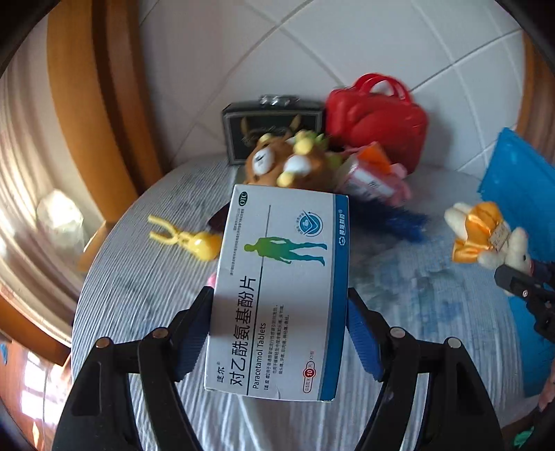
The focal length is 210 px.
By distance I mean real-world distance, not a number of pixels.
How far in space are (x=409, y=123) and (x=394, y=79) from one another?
13.6 cm

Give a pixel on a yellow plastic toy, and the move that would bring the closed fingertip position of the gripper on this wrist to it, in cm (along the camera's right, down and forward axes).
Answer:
[187,239], offset (-17.3, -2.9, 25.8)

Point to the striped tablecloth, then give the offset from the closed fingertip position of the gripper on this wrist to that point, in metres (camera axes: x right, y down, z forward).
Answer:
(138, 284), offset (-0.265, 0.058, 0.210)

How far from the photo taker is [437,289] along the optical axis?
0.977ft

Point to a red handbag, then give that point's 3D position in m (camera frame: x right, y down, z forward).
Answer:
(378, 121), at (0.248, -0.281, 0.426)

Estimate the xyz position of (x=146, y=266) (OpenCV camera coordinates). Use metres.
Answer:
(-0.265, 0.062, 0.373)

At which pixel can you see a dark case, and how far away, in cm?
(270, 121), 49.8 cm

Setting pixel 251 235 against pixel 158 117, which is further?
pixel 158 117

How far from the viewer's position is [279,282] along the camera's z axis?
105 millimetres

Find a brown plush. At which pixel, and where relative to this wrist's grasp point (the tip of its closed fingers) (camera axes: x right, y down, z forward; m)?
(277, 163), offset (0.001, -0.167, 0.240)

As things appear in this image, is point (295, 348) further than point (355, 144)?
No

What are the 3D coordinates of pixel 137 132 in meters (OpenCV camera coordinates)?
(-0.452, -0.336, 0.520)

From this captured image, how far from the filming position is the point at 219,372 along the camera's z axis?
8.9cm

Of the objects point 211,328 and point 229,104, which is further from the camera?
point 229,104

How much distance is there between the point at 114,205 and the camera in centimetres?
67.0

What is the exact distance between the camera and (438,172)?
59.9cm

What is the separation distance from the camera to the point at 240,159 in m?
0.62

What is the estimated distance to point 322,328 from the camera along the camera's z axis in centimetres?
9.8

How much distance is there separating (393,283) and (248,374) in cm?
31.4

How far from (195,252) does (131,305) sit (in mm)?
163

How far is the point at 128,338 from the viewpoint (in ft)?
0.86

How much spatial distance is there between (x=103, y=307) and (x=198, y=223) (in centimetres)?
28.5
